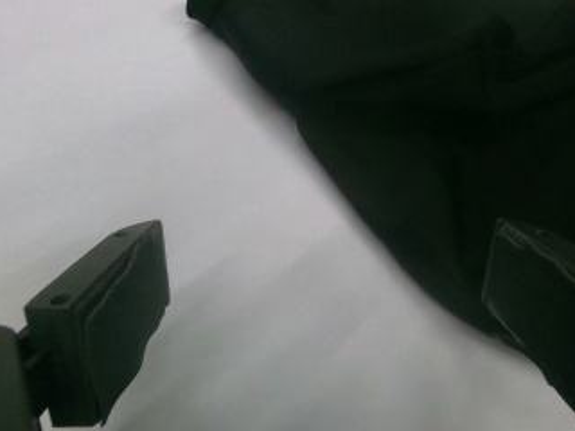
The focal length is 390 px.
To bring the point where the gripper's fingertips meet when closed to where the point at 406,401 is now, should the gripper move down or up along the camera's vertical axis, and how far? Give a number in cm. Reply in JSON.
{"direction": "down", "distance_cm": 4.8}

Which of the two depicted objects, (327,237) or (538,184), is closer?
(327,237)

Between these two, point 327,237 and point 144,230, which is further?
point 327,237

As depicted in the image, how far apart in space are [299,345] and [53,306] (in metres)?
0.075

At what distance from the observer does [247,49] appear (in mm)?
167

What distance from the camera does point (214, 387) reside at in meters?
0.109

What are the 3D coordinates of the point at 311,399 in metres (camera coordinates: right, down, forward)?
(0.007, 0.053, 0.111)

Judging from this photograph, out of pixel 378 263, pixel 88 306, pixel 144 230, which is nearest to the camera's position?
pixel 88 306

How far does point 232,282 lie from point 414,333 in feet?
0.199

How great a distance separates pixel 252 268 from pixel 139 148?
0.062m

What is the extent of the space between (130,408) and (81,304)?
55 mm

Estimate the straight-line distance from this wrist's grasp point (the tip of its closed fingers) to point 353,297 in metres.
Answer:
0.027

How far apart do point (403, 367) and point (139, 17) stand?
0.181 meters

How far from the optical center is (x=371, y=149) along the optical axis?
146 millimetres

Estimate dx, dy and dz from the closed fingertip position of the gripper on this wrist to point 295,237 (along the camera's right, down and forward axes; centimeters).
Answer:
(-0.7, 0.0, 2.2)

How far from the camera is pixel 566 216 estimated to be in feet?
0.511

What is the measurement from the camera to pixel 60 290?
0.065 m

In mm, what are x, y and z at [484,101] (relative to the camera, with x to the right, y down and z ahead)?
(85, -49, 167)

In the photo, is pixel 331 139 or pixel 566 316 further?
pixel 331 139

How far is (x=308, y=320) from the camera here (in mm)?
122

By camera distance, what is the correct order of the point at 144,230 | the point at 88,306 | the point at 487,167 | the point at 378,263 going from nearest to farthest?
the point at 88,306, the point at 144,230, the point at 378,263, the point at 487,167

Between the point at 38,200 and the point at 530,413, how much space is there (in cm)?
17.0

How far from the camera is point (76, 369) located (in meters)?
0.062

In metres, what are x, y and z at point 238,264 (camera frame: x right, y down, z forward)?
(-0.016, 0.016, 0.128)

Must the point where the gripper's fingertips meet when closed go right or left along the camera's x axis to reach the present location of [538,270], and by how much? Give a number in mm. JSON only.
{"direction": "right", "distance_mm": 39}

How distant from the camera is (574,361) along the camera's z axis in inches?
2.65

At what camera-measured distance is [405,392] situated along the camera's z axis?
11.7cm
